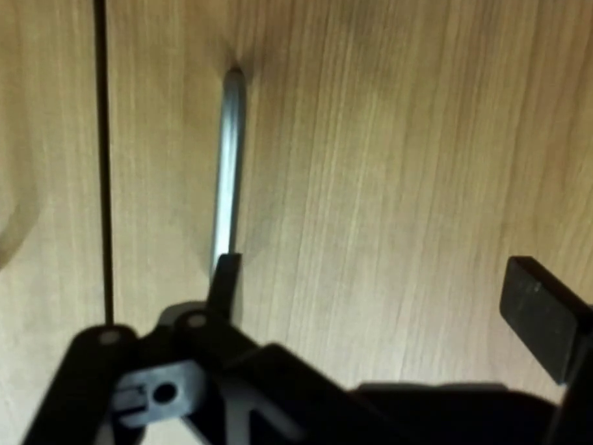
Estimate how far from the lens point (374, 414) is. The depth is 7.6 centimetres.
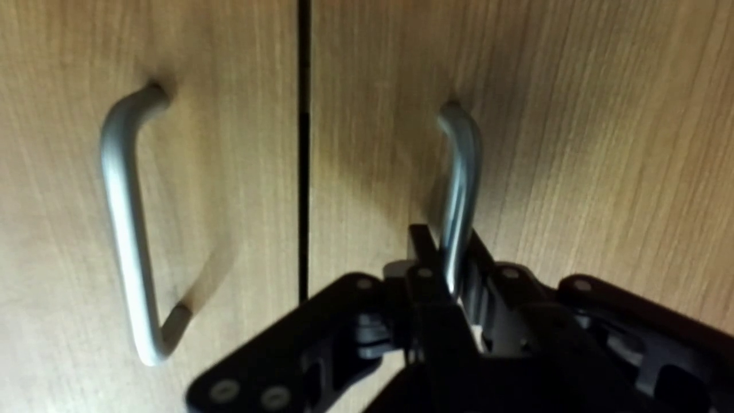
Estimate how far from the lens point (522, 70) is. The depth is 15.2 centimetres.
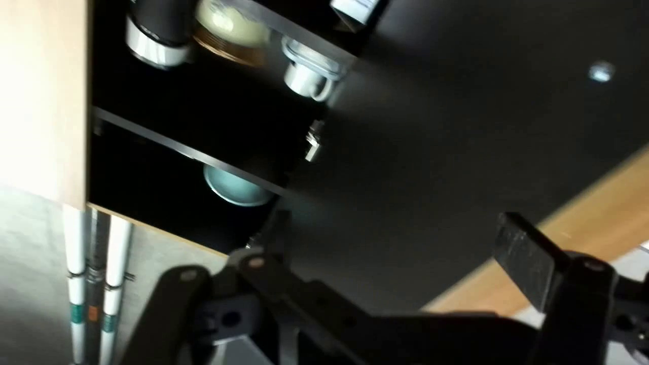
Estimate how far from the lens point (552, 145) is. The depth is 22.2 centimetres.
